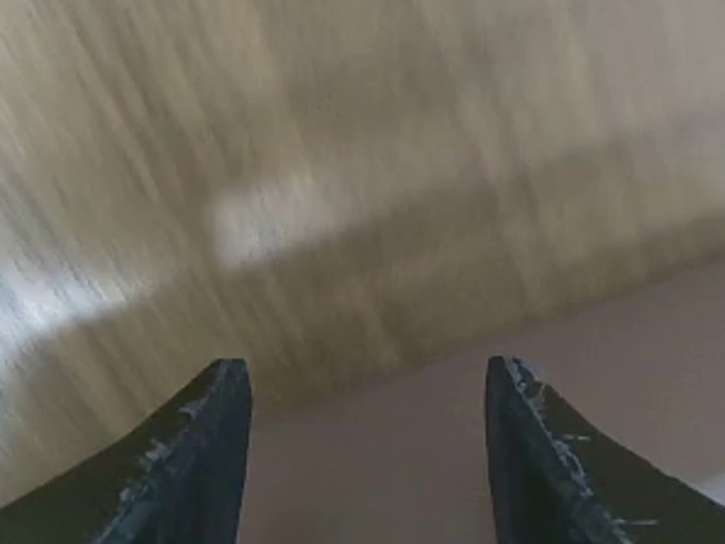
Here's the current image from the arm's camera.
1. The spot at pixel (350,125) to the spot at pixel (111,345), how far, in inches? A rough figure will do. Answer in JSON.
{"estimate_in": 2}
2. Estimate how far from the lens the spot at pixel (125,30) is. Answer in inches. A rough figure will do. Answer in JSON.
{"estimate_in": 5}
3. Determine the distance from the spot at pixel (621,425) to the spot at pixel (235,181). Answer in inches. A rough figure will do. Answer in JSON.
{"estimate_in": 3}
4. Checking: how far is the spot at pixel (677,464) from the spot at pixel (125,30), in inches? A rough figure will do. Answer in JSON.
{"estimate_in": 4}
